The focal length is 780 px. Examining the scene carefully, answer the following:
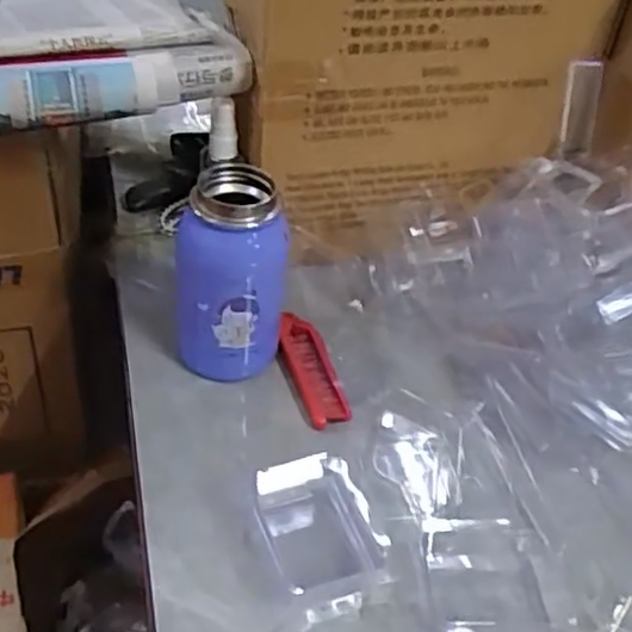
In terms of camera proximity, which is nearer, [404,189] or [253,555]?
[253,555]

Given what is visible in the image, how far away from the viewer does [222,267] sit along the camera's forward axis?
0.490 meters

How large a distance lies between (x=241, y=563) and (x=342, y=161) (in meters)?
0.332

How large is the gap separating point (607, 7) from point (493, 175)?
149 mm

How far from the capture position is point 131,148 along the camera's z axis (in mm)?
786

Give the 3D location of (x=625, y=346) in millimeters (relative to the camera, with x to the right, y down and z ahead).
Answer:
(211, 21, 541)

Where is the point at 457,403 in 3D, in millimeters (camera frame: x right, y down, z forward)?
(96, 60, 534)

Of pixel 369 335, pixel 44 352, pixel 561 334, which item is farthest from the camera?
pixel 44 352

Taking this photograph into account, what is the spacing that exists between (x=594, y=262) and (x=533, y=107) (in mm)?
137

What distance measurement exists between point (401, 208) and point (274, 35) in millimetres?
187

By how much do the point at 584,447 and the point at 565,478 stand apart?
28 mm

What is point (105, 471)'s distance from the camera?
2.589ft

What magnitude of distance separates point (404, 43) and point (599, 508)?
1.155 feet

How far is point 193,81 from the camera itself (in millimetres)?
566

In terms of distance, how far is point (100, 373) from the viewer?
3.491 ft

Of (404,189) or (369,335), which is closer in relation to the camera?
(369,335)

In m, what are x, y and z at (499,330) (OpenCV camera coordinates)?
(0.126, 0.011, 0.544)

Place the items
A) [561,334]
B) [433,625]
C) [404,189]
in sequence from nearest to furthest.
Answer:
[433,625] < [561,334] < [404,189]

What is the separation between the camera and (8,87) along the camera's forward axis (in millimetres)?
514

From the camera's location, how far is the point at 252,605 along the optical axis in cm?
42.3

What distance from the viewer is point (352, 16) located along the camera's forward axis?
550mm

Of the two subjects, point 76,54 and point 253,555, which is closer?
point 253,555

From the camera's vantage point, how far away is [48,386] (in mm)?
789
